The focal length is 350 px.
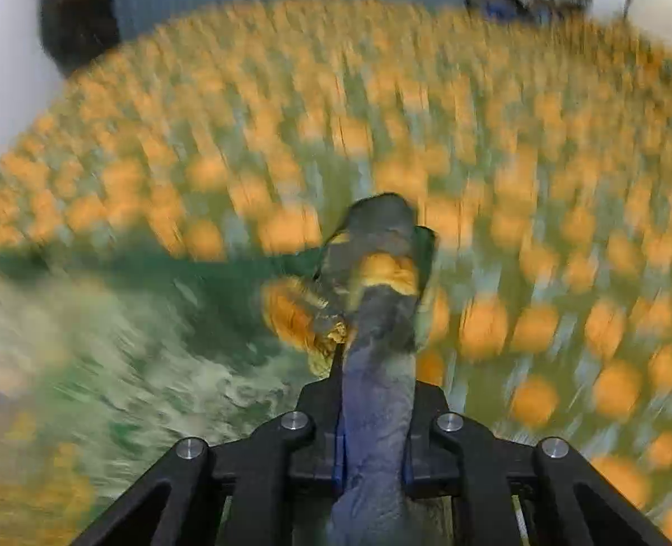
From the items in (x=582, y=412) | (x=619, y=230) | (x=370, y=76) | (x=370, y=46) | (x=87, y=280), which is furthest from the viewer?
(x=370, y=46)

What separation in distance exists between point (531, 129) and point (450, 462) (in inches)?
17.98

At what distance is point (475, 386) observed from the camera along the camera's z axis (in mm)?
173

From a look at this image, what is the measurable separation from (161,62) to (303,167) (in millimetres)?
592

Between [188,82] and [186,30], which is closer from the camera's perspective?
[188,82]

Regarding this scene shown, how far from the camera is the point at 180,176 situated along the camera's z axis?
0.295m

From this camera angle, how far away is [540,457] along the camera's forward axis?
5.9 centimetres

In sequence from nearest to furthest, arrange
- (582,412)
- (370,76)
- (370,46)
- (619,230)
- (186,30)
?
(582,412) < (619,230) < (370,76) < (370,46) < (186,30)

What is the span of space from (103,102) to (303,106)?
0.420 m

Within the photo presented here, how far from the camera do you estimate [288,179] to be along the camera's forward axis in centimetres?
28.7

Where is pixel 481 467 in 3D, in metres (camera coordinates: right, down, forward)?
(0.030, 0.042, 0.059)

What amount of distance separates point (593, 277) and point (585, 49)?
1.071 metres

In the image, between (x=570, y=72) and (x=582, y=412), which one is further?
(x=570, y=72)

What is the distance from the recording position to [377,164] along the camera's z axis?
303mm

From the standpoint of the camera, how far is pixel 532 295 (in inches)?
8.24

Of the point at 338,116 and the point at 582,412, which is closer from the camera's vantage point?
the point at 582,412

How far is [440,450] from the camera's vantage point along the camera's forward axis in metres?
0.071

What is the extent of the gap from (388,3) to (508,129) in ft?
3.482

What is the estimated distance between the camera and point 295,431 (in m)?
0.076

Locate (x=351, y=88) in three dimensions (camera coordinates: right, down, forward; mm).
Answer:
(18, -254, 424)

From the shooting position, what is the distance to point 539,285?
8.42 inches

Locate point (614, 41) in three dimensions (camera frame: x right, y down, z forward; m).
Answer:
(0.825, -0.704, 0.589)

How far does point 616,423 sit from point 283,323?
20.5 centimetres
